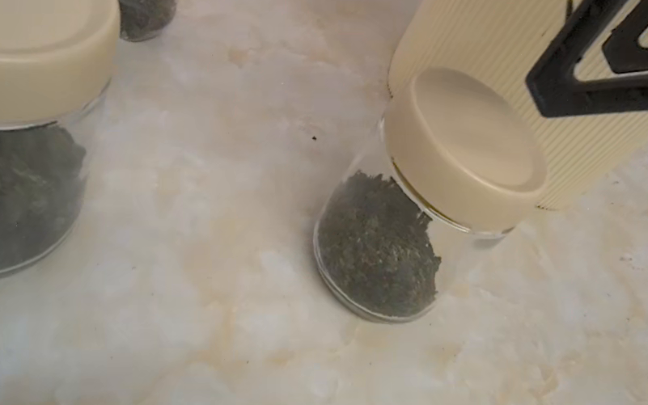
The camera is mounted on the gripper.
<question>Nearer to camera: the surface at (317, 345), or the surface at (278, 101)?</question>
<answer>The surface at (317, 345)</answer>
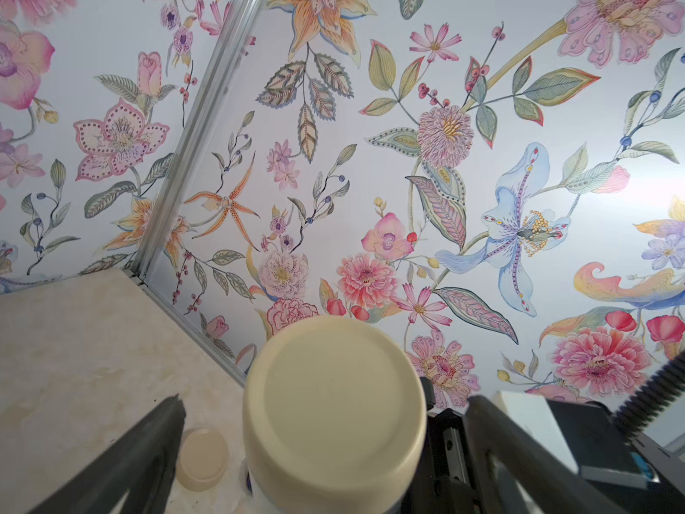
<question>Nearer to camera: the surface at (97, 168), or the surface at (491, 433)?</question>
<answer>The surface at (491, 433)</answer>
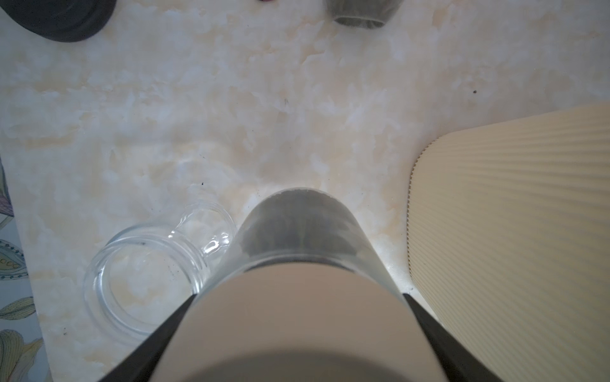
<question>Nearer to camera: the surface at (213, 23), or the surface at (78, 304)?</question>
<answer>The surface at (213, 23)</answer>
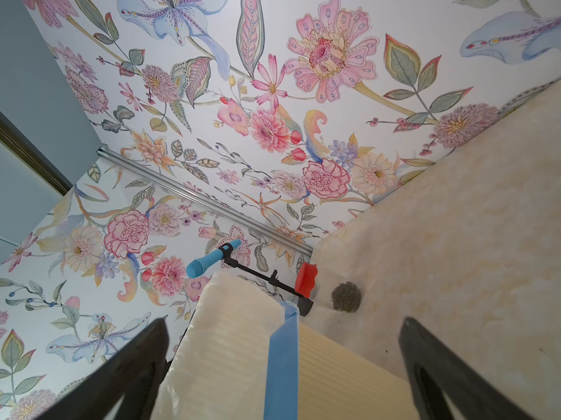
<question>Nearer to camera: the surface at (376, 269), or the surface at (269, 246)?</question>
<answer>The surface at (376, 269)</answer>
